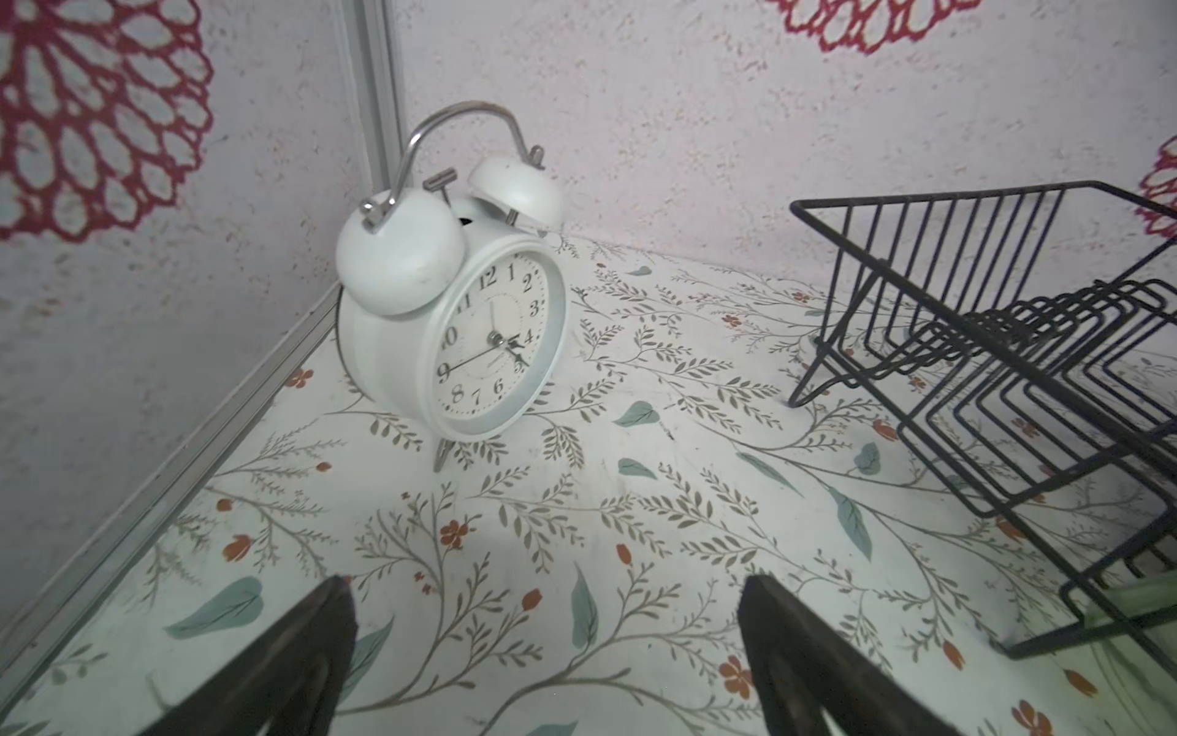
* **the white clock real width:** 12 centimetres
* **the white clock distance from lens:** 16 centimetres
